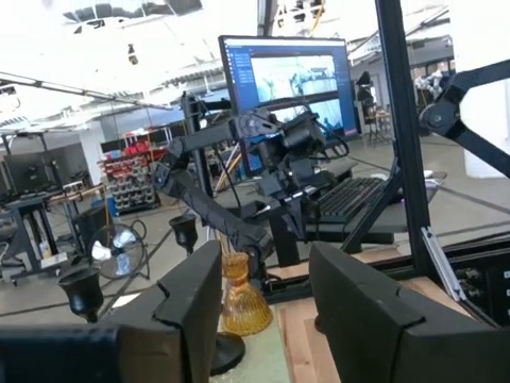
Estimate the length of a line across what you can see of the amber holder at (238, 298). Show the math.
Physical size ~ 10.0 cm
Edges: (246, 253), (246, 335)
Apparent size = 335 - 253 = 82 px
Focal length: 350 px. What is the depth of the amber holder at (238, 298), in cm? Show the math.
Depth = focal length * physical size / apparent size = 350 * 10.0 / 82 = 42.7 cm
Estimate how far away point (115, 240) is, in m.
3.43
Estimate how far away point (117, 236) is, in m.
3.48
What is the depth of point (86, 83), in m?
4.62
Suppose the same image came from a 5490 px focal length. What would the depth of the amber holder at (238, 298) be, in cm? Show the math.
Depth = focal length * physical size / apparent size = 5490 * 10.0 / 82 = 669.5 cm
